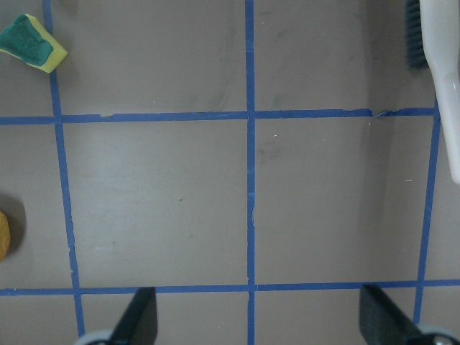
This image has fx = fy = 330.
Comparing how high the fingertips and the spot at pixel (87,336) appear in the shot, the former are higher.
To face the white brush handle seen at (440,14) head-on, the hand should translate 20.9 cm right and 20.8 cm up.
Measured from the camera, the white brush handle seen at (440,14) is 35.0 cm away.
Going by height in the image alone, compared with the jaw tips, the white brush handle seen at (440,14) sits higher.
